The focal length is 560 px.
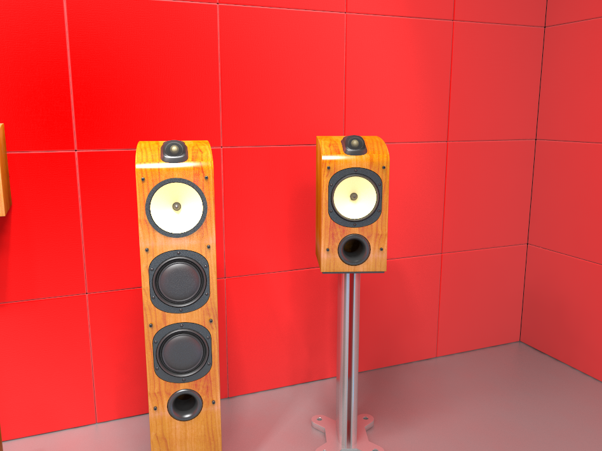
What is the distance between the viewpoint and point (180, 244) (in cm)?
153

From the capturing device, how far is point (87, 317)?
199 centimetres

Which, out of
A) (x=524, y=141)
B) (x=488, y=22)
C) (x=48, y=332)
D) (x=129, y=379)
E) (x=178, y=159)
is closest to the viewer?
(x=178, y=159)

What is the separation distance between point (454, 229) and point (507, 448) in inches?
38.0

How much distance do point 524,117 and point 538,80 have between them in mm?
177

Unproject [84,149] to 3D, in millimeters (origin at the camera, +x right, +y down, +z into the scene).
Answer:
(-728, -256, 1883)

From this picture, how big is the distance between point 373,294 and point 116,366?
108cm

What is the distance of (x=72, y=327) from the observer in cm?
198

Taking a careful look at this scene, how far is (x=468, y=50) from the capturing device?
2395 millimetres

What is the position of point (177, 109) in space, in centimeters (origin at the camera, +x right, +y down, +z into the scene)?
(-43, -41, 198)

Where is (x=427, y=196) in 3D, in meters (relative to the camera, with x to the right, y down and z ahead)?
(0.55, -0.13, 2.45)

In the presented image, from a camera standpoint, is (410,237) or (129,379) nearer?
(129,379)

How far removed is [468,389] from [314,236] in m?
0.90

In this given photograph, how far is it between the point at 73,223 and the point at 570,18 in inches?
85.3

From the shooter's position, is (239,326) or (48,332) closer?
(48,332)

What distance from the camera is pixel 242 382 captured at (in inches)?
89.5

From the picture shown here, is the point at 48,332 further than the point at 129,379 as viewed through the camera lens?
No

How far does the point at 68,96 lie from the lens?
184 cm

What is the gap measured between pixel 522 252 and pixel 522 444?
3.41 feet

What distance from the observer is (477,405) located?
7.25 ft

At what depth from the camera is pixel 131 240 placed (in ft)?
6.56

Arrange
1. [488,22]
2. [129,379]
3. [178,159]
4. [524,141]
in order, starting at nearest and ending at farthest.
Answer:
[178,159] → [129,379] → [488,22] → [524,141]

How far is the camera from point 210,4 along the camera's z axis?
6.41ft
